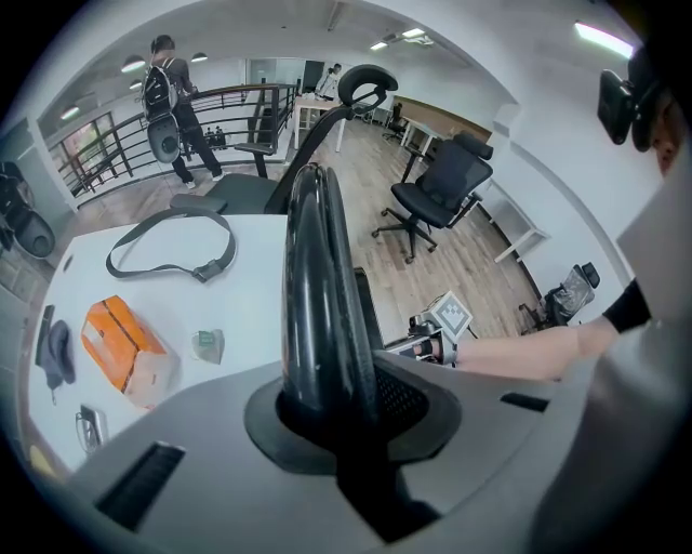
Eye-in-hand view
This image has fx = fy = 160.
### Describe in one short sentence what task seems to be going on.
Someone seems to be using a hand-held gripper device beside a table of small items.

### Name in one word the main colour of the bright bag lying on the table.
Orange

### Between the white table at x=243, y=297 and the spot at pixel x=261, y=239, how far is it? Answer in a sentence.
It's about 124 millimeters.

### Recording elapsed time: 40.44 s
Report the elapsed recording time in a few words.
40.44 seconds

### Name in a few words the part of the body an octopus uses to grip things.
The suckers on its arms

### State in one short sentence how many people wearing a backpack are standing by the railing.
There is one person wearing a backpack by the railing.

